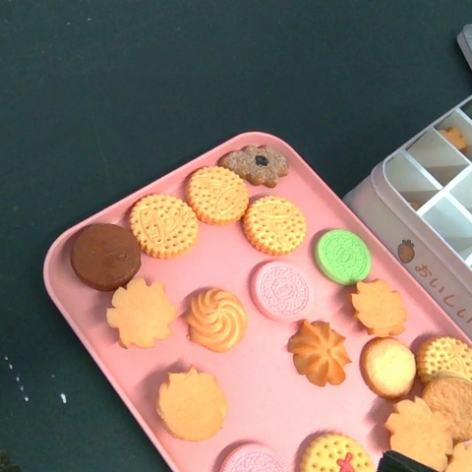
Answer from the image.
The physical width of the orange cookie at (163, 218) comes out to 4.5 cm.
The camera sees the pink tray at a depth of 26.7 cm.
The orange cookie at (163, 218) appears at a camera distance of 29.6 cm.
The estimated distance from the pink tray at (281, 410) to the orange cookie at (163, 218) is 14.6 cm.
